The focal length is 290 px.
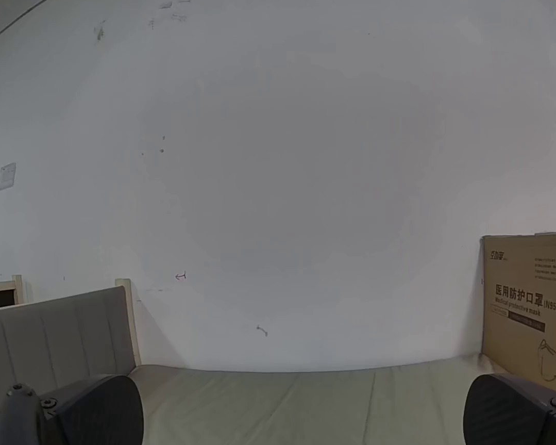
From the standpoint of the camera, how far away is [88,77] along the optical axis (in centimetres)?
133.9

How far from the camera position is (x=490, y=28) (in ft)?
3.42

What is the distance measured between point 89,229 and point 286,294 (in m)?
1.00

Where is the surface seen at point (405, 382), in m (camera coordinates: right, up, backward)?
(0.435, -0.557, -0.846)

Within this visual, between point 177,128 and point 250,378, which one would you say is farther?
point 177,128

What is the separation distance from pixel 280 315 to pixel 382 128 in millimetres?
862

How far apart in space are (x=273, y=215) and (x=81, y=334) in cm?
85.0

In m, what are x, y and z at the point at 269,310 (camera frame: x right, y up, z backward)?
(-0.036, -0.347, -1.121)

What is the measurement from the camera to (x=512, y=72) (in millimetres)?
1015

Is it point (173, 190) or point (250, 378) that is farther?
point (173, 190)

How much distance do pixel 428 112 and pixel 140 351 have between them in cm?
166.5

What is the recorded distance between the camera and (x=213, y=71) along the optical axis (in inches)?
48.57

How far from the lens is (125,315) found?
1.13m

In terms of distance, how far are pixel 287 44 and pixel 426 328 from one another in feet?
4.53

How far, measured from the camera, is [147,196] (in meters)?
1.23

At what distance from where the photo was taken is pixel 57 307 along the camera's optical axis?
75.5 cm

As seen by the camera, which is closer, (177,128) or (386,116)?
(386,116)

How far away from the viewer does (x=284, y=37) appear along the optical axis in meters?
1.20

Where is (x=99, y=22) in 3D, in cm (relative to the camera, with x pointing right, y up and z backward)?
(-117.9, 128.7, -137.9)

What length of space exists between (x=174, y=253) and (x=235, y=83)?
788 mm

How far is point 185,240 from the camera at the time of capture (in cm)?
119.1
